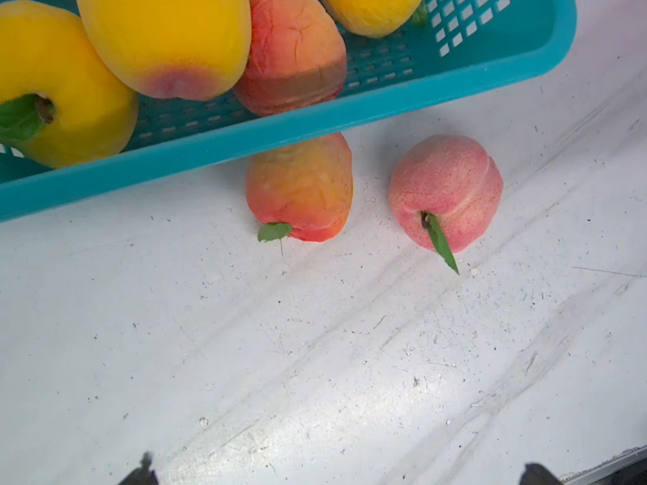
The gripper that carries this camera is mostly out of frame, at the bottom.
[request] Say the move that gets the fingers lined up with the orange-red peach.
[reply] Left: 0.015m, up: 0.019m.
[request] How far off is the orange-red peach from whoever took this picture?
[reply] 0.223m.
